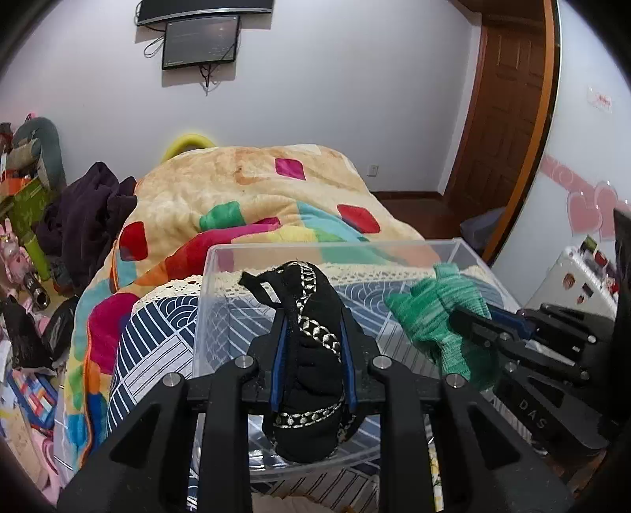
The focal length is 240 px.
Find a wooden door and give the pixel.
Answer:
[504,110]

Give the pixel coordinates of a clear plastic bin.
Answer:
(315, 250)

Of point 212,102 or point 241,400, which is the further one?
point 212,102

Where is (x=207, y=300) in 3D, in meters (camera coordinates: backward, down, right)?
(-0.139, 0.028, -0.068)

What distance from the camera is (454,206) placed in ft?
6.412

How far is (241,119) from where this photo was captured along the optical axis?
116.2 centimetres

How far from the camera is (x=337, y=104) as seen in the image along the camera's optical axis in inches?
51.14

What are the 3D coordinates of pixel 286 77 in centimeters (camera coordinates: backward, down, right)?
(-108.9, -99.3, -16.7)

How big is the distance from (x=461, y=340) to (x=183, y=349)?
0.708 feet

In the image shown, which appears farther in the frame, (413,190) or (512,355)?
(413,190)

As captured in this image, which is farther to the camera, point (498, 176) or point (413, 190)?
point (413, 190)

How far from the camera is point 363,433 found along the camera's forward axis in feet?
0.462

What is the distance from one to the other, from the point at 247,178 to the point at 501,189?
1.864m

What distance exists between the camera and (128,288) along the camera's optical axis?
33.2 cm

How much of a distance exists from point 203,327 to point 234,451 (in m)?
0.092

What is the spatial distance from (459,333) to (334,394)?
0.334ft

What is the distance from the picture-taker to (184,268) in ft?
1.151

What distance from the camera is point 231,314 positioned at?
21.3 cm

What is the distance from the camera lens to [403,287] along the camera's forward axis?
270 millimetres

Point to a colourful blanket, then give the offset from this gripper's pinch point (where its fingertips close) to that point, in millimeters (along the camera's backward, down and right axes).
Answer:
(252, 197), offset (-353, -156, -132)
